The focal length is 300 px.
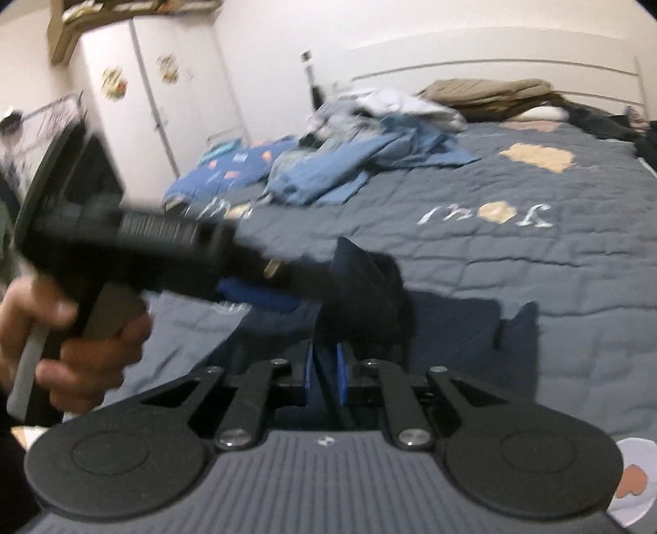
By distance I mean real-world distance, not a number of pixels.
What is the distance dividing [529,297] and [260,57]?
7.921 ft

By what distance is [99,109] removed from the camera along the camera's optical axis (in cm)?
133.8

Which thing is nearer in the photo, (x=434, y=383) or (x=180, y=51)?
(x=434, y=383)

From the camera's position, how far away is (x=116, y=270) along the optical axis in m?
0.13

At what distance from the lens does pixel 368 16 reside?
4.267ft

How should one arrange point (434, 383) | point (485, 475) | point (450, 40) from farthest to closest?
point (450, 40), point (434, 383), point (485, 475)

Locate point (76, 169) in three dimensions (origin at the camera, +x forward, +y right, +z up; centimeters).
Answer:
(12.6, -14.5, 6.2)

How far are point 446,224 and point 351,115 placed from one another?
0.72m

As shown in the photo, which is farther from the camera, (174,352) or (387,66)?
(387,66)

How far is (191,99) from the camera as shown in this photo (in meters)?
1.87

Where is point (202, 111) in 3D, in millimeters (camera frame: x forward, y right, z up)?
(1978, -943, 1265)

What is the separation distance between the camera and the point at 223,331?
0.32m

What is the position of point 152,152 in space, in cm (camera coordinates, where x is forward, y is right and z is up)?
(172.3, -117.9, 84.5)

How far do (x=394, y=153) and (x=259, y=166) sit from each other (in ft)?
1.98

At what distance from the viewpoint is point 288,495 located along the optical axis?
0.04 m

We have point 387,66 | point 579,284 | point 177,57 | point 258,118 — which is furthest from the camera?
point 258,118

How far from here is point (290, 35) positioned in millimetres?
1635

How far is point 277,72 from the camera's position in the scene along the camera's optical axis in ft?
6.13

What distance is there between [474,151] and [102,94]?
6.920 ft

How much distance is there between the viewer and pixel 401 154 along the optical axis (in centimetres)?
65.6

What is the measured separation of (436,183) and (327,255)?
0.29 metres

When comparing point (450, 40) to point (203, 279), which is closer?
point (203, 279)

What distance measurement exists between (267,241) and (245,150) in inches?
34.26
